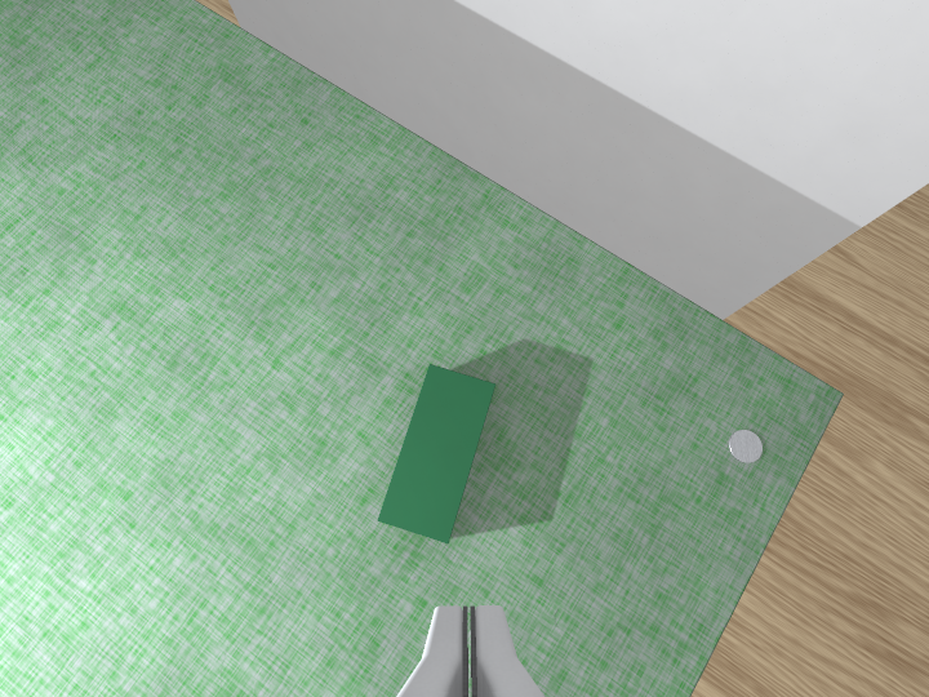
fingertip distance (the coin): 36 centimetres
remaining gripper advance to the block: 23 centimetres
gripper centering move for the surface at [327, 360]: left: 11 centimetres / up: 3 centimetres
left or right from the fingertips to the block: left
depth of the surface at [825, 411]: 43 centimetres
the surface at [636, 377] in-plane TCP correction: right: 14 centimetres / up: 1 centimetre
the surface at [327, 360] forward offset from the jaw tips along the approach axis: 30 centimetres
